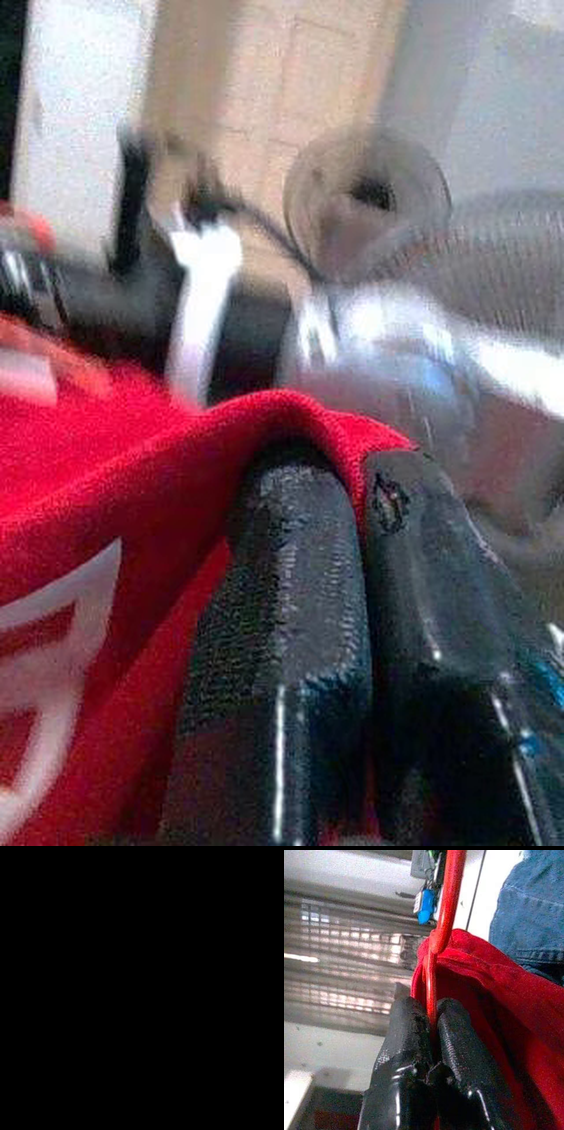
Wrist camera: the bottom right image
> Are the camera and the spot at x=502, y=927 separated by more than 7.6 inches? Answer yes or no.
yes
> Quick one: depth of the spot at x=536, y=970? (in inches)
about 8.4 inches
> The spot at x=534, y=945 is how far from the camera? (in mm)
about 218 millimetres
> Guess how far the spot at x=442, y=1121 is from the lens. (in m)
about 0.063 metres
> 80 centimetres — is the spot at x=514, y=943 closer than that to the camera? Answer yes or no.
yes
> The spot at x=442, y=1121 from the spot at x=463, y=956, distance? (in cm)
about 9.9 centimetres
